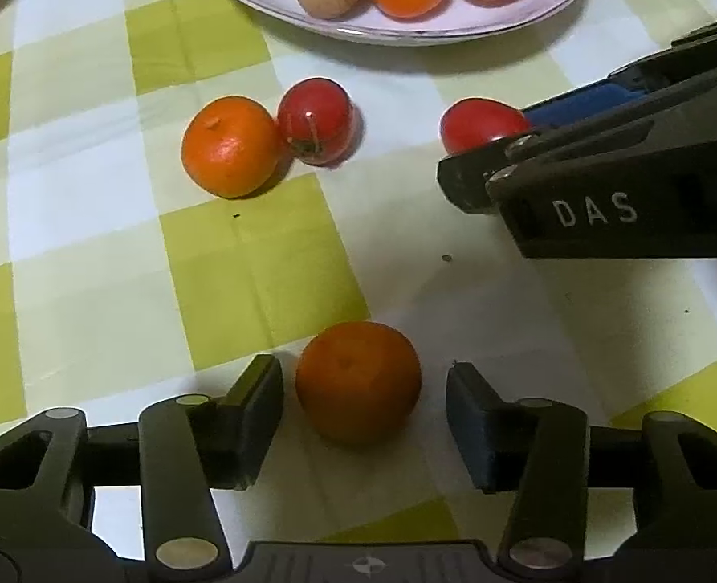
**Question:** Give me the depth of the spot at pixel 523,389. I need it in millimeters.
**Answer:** Close to 173 mm.

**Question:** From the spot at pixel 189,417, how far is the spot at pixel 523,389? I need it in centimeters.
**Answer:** My estimate is 10 cm.

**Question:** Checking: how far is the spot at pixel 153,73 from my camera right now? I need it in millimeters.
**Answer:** It's 218 mm away.

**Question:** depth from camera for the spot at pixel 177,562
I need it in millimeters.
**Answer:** Approximately 63 mm.

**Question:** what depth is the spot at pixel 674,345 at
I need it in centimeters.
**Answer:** 18 cm from the camera.

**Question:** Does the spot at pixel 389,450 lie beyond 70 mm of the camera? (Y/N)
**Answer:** Y.

